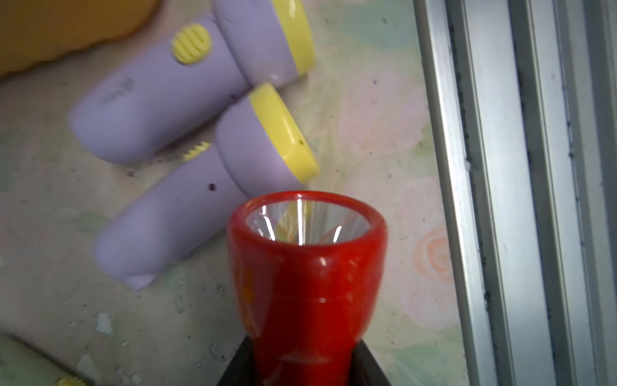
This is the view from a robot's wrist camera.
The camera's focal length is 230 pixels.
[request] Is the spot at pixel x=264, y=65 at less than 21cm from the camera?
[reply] Yes
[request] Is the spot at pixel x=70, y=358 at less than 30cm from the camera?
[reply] Yes
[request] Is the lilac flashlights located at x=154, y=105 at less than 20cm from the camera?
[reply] Yes
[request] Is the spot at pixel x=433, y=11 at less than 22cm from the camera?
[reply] Yes
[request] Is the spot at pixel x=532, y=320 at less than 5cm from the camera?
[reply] No
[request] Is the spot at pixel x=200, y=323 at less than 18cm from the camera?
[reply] Yes
